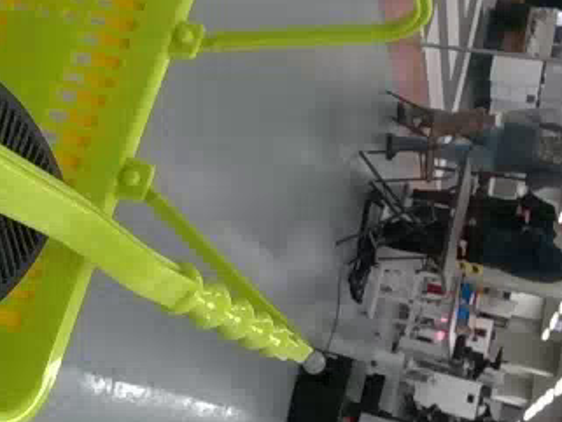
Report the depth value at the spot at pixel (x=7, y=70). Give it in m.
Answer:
0.386
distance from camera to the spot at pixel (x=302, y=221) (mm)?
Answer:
3902
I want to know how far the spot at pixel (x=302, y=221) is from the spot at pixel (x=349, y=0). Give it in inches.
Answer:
54.2
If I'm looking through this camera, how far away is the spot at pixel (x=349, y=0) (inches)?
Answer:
162.4
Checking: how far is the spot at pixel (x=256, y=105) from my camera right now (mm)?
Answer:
2982
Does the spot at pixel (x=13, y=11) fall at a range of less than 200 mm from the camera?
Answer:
No
